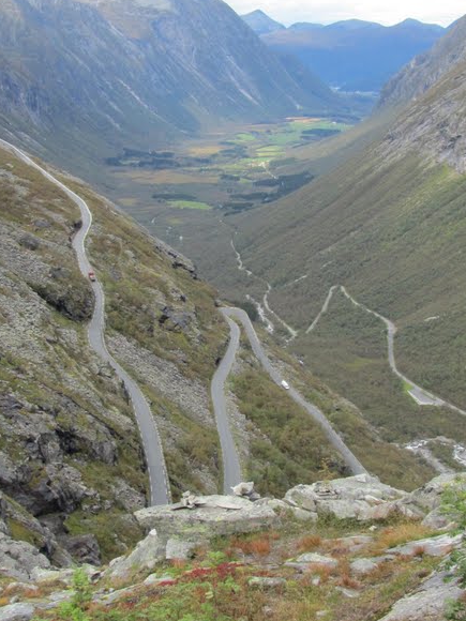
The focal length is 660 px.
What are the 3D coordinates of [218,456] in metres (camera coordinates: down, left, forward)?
(13.66, 1.43, 61.34)

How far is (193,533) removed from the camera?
2183 cm

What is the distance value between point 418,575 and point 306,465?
181ft

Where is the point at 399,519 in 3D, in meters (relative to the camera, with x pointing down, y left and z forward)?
(6.97, -5.49, 21.95)

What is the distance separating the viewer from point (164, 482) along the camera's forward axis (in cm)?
5075

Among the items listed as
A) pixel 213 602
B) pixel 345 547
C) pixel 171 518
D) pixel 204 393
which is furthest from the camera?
pixel 204 393

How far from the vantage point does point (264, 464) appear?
64.4 m

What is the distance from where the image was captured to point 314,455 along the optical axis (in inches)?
2788

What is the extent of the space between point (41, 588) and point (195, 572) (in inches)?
228

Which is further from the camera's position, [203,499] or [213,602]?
[203,499]

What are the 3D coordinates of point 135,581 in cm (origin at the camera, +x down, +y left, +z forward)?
(770, 277, 1851)

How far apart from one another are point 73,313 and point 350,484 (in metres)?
50.0

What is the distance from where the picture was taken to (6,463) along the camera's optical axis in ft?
125

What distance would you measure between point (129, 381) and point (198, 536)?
149ft

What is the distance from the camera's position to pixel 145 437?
56.9m

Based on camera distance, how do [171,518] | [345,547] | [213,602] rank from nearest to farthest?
[213,602] < [345,547] < [171,518]

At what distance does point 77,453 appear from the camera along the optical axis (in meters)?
46.9

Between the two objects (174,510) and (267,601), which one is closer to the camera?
(267,601)

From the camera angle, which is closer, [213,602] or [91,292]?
[213,602]

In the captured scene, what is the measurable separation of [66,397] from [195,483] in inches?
499

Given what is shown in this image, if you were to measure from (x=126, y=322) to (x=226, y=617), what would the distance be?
6698 cm

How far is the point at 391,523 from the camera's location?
71.8 feet

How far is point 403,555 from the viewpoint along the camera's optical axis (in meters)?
16.7
